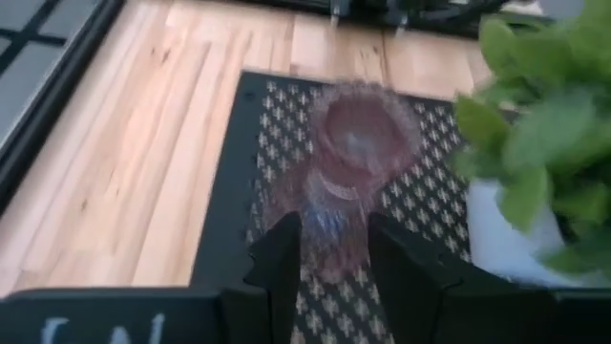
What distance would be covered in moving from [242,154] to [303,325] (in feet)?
0.34

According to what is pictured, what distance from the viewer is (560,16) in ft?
1.83

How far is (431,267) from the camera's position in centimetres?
6.6

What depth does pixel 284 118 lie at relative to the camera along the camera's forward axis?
0.21 m

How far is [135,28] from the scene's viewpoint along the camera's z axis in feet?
1.40

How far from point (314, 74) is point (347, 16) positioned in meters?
0.12

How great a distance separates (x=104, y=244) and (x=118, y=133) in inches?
5.01

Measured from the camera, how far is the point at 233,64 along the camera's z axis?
16.48 inches

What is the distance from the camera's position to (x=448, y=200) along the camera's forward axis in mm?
205

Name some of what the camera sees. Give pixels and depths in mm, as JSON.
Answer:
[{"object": "black perforated rectangular metal tray", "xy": [253, 135], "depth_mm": 202}]

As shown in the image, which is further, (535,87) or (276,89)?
(276,89)

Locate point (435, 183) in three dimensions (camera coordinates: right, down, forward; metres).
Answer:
(0.088, 0.006, 0.212)

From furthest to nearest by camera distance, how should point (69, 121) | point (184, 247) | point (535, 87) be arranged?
point (69, 121), point (184, 247), point (535, 87)

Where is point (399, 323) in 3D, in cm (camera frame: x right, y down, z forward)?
(2.4, 3.8, 8.0)

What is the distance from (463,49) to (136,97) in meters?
0.49

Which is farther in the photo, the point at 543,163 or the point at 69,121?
the point at 69,121

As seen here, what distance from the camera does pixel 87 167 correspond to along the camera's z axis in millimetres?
320

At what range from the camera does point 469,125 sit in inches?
4.22
